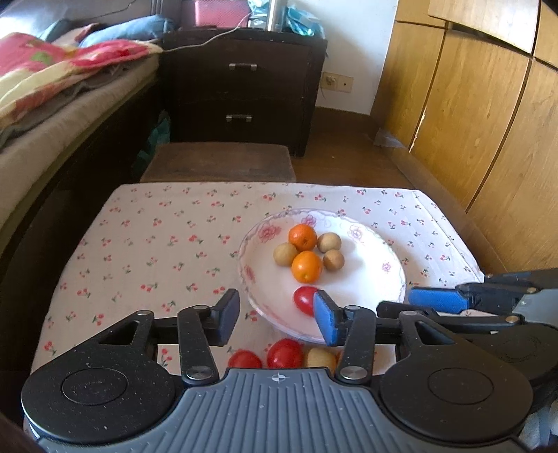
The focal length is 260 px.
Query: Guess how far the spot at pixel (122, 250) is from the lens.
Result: 28.4 centimeters
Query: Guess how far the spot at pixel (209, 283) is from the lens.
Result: 27.3 centimeters
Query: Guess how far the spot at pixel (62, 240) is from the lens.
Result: 27.9 centimeters
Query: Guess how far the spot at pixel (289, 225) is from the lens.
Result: 32.9 centimeters
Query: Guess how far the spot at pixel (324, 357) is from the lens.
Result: 20.5 centimeters
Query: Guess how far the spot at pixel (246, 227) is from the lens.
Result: 35.3 centimeters
